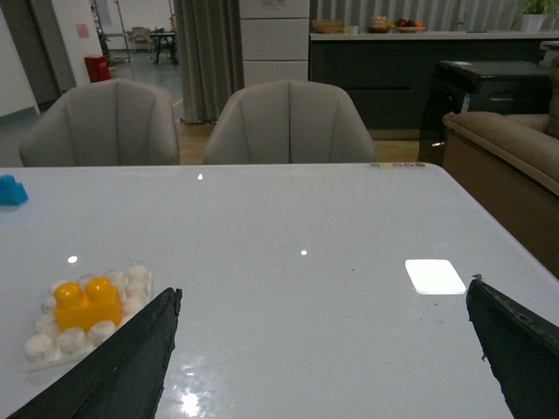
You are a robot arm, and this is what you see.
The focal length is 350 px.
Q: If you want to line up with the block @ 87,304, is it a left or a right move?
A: Left, no doubt.
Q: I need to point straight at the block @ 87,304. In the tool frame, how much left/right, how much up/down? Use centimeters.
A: Move 21.8 centimeters to the left and 20.4 centimeters down.
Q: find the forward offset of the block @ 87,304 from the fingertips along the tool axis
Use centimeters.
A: Around 20.0 centimeters to go.
